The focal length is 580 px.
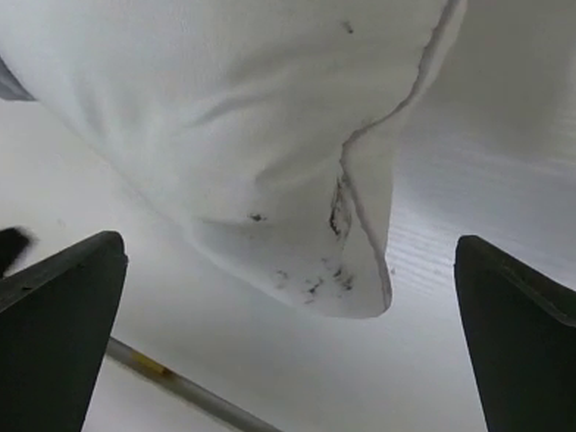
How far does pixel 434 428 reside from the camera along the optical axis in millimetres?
318

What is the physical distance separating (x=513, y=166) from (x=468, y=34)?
6.3 centimetres

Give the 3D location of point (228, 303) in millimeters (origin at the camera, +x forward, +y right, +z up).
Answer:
(391, -40, -58)

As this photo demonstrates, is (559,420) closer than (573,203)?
Yes

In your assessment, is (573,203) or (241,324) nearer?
(573,203)

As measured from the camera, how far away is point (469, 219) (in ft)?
0.903

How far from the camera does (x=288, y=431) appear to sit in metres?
0.387

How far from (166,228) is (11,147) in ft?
0.641

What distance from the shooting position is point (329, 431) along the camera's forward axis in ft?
1.197

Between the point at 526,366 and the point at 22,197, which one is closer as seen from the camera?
the point at 526,366

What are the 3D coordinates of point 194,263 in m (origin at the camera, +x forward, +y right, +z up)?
(0.401, -0.064, -0.033)

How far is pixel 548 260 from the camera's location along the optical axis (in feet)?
0.844

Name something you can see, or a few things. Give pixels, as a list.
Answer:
- pillow (268,44)

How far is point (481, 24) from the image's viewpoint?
247mm

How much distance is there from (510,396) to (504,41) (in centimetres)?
18.0

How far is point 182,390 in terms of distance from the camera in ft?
1.460

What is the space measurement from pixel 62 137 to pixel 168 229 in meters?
0.129

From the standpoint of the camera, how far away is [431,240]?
0.953 ft
